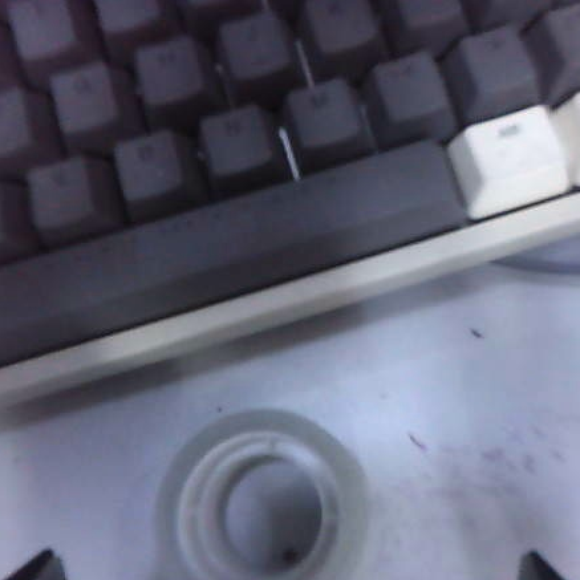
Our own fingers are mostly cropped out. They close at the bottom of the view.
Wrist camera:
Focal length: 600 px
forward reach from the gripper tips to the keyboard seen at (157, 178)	2 inches
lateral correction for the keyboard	left
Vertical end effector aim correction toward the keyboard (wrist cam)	up
